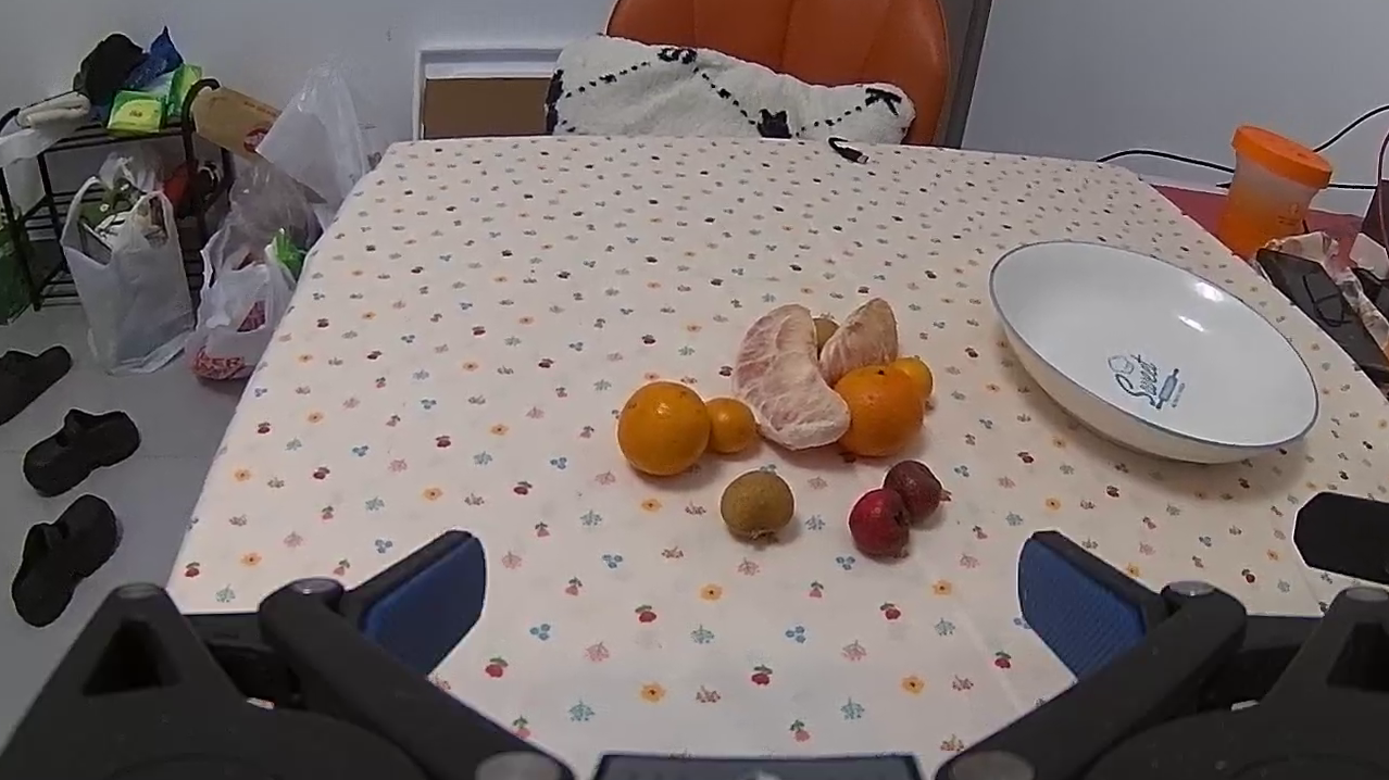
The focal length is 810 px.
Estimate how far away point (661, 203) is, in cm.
55.0
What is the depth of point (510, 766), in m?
0.061
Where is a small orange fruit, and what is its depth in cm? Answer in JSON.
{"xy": [664, 423], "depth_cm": 31.1}
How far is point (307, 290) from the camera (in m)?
0.406
